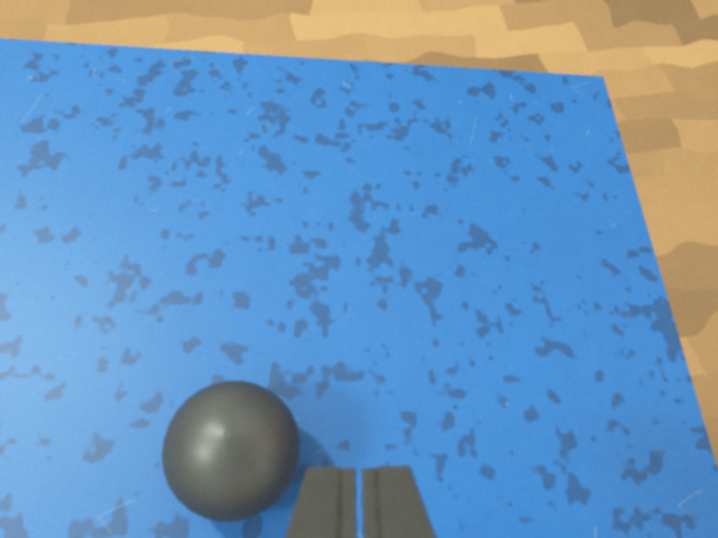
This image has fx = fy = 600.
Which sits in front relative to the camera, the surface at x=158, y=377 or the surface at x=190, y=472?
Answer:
the surface at x=190, y=472
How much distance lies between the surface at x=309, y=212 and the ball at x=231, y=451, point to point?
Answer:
about 0.118 meters
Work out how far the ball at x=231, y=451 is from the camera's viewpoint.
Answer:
about 0.170 meters
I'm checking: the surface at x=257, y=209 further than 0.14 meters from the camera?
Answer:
yes
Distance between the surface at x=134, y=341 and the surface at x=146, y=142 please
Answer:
about 0.094 meters
